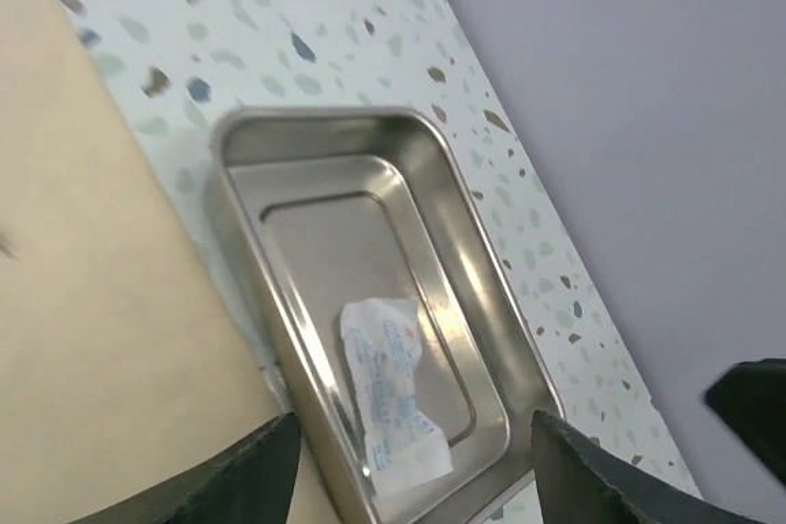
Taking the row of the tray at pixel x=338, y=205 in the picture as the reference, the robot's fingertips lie below it.
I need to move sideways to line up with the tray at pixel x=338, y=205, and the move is 0.058 m to the left.
